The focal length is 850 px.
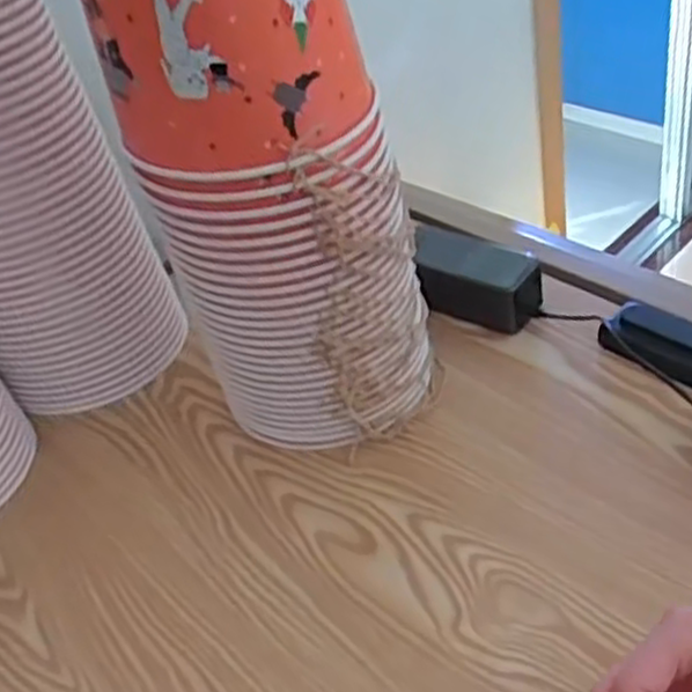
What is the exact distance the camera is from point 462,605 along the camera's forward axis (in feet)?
1.703

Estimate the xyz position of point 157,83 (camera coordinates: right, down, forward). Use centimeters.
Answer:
(-9.4, -13.6, 49.5)

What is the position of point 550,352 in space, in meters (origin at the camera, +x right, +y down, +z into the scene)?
(0.169, 0.006, 0.679)

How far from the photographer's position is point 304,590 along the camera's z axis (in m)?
0.555

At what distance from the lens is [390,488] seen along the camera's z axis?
608 millimetres

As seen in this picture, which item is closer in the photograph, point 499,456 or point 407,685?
point 407,685

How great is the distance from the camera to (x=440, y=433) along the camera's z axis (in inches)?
25.14

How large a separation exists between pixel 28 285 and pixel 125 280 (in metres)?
0.066

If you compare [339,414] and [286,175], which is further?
[339,414]

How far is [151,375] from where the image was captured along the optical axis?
0.755 meters

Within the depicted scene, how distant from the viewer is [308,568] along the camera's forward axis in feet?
1.863

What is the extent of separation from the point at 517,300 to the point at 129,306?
31.1 cm

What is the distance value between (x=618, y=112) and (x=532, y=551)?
222.8cm

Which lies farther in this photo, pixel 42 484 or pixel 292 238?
pixel 42 484

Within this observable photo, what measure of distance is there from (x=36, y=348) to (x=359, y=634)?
35.5 centimetres

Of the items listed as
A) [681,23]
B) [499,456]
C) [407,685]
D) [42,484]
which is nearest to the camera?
[407,685]

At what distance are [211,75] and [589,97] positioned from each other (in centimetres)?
221.5

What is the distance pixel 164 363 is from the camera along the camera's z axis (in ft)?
2.481

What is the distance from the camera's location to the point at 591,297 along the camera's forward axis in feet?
2.404

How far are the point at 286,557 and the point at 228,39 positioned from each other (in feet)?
1.045

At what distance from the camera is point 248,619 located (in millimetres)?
549

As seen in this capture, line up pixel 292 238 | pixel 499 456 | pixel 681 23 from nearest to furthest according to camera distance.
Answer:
pixel 292 238 → pixel 499 456 → pixel 681 23

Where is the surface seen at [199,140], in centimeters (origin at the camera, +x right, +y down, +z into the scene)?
(-7.5, -11.0, 50.5)
